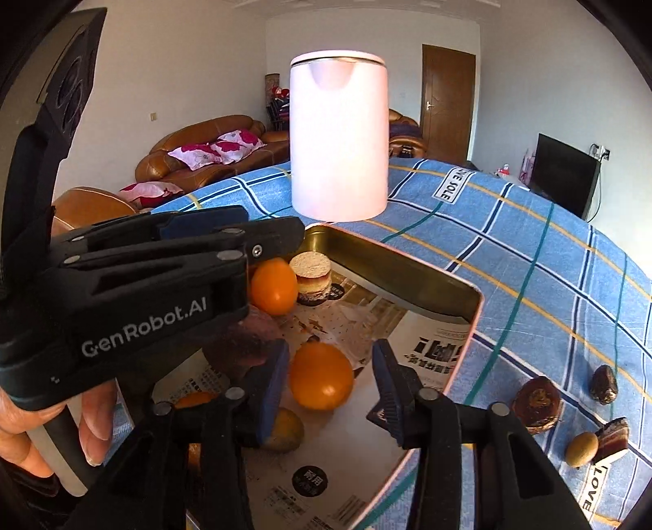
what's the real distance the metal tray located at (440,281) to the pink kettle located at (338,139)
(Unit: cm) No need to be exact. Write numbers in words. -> Nineteen centimetres.
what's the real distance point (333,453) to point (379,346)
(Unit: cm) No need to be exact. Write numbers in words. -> Seven centimetres.
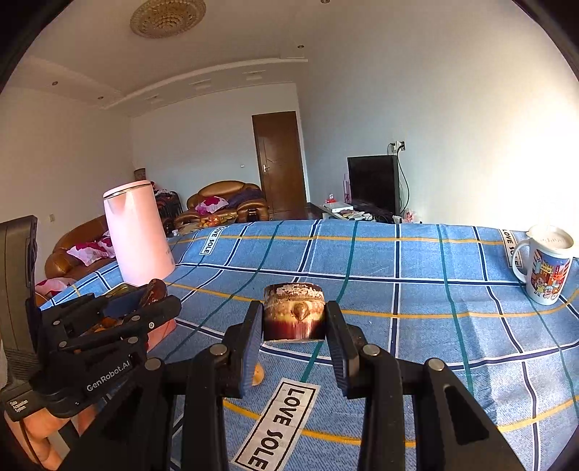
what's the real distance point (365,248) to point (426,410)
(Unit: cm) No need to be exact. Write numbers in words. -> Thirty-three centimetres.
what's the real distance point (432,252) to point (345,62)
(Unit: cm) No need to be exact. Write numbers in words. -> Two hundred fifty-two centimetres.
